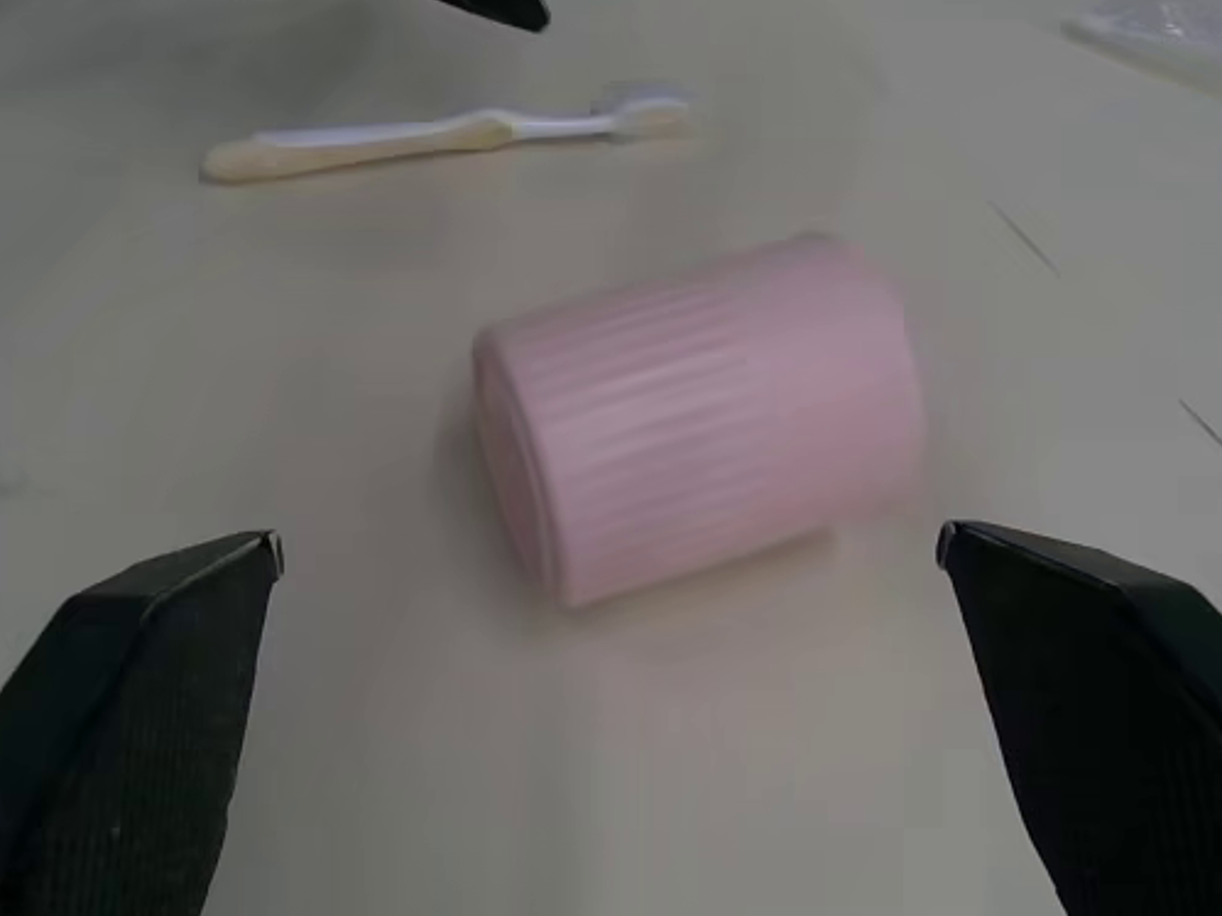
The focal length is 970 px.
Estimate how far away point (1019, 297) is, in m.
0.328
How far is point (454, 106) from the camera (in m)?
0.346
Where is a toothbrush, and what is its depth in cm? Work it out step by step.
Position in the image: (635, 113)
Edges: (207, 160), (689, 108)
Size in the image = √((689 − 207)² + (160 − 108)²) = 485 px
Actual size ≈ 17.9 cm
Depth = focal length × actual size ÷ size in the image = 970 × 17.9 ÷ 485 = 35.8 cm
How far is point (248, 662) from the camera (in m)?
0.092
